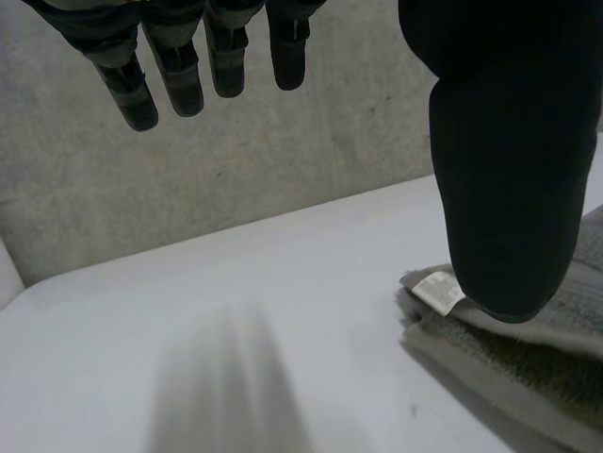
What depth does the camera see the surface at (350, 15) at, in cm? Leave out the unit.
Answer:
63.0
More than 100 cm between the camera and the surface at (209, 133)?
Answer:
no
From this vantage point, how far off is the surface at (32, 135), in cm? Leave out the unit.
Answer:
56.3
Looking at this photo, what's the depth of the surface at (2, 177), in cm? Leave out the unit.
Answer:
56.2
Estimate the camera's range to the surface at (213, 99). Report lengths in cm. Leave out the unit.
Answer:
60.9
Guess how far the surface at (78, 113) is from the lens. Report lengths in cm. Leave out the unit.
Answer:
57.1
Guess how far the surface at (16, 76) is from the lens. Report lengths in cm. Leave out the unit.
Answer:
54.6
